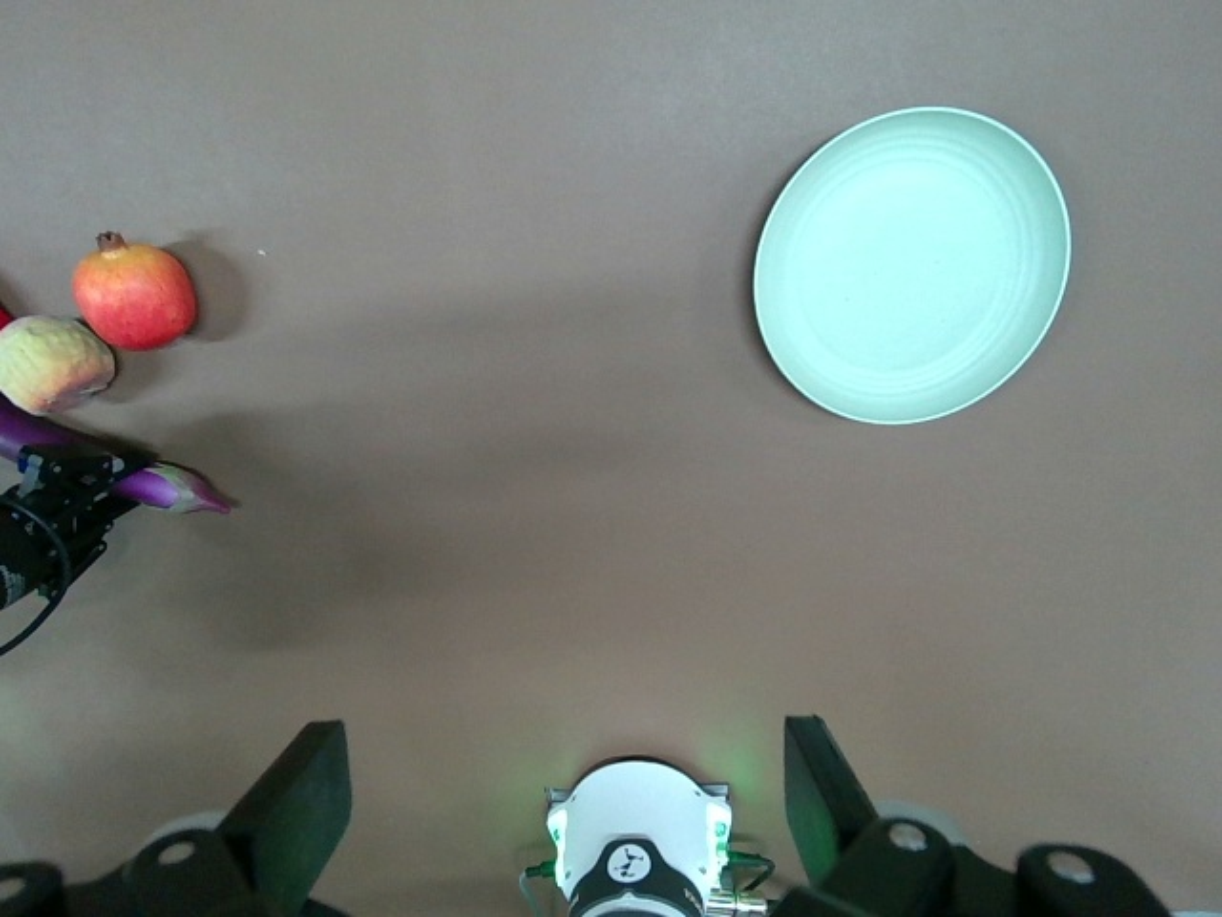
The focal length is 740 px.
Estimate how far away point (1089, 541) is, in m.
0.623
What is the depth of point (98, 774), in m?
0.784
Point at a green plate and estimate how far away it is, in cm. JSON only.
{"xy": [913, 253], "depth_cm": 54.6}
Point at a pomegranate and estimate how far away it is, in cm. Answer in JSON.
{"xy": [134, 291], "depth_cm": 53.0}
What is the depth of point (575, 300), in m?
0.577
